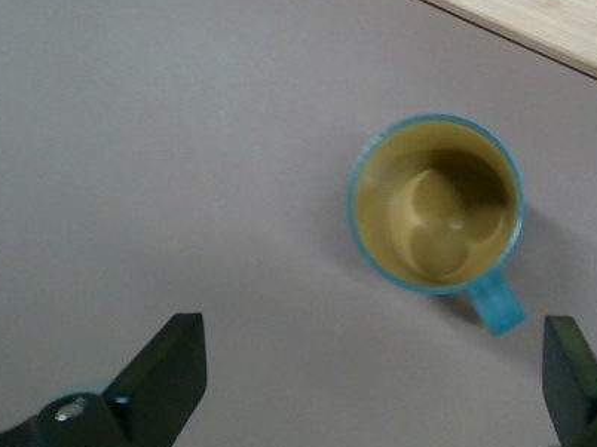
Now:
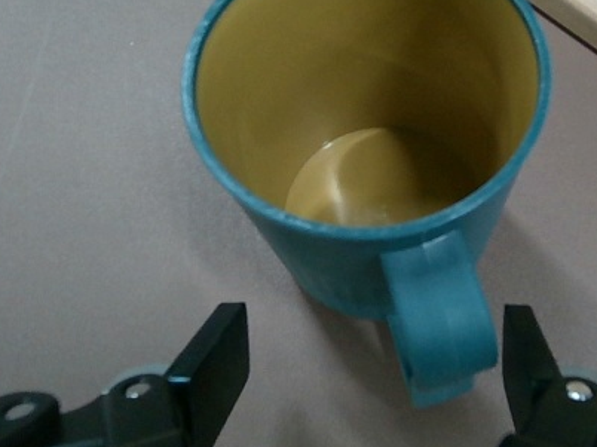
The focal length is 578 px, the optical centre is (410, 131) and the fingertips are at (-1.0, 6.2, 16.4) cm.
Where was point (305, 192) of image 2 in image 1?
[399, 225]
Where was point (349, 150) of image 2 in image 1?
[415, 189]
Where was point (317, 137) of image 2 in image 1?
[394, 191]
